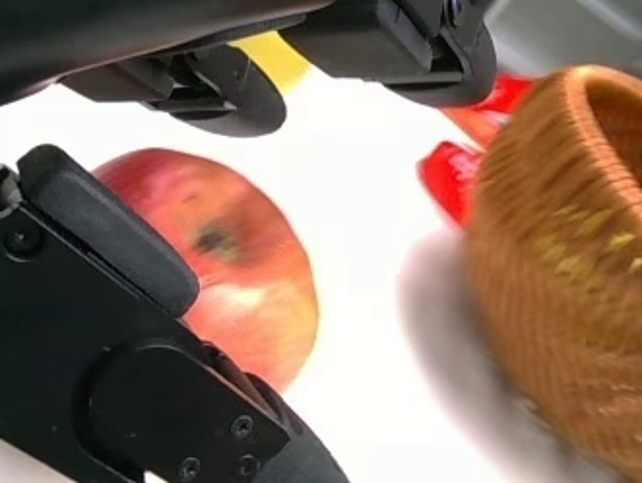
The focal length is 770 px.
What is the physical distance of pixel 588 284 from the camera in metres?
0.21

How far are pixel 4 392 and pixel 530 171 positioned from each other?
0.18m

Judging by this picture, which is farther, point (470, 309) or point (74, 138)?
point (470, 309)

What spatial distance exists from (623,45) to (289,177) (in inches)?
142.27

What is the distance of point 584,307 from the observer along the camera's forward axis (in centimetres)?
21.1

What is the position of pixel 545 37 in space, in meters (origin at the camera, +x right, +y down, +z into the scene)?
(1.063, -0.964, 3.545)

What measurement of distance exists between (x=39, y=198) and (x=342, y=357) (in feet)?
0.52

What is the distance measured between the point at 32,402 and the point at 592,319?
0.16m

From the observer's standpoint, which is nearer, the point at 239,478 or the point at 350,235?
the point at 239,478

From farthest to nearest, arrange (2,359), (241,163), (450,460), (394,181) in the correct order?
(394,181) → (241,163) → (450,460) → (2,359)

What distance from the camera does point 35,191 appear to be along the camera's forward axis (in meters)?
0.09

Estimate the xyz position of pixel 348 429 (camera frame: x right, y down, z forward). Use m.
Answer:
(0.008, 0.052, 0.218)

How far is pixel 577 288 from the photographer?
212 millimetres

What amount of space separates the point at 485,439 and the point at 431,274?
0.07 meters

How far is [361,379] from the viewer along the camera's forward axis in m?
0.24

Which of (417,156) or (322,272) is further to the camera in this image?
(417,156)

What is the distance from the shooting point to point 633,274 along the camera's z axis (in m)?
0.20

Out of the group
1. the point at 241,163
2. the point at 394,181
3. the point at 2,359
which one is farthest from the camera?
the point at 394,181

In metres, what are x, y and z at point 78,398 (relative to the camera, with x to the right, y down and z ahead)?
(-0.028, 0.018, 0.091)

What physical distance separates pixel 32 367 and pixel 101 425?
0.01 metres

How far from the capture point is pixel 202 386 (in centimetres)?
9.8

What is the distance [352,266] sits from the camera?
0.27 m

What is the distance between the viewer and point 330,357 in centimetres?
23.4
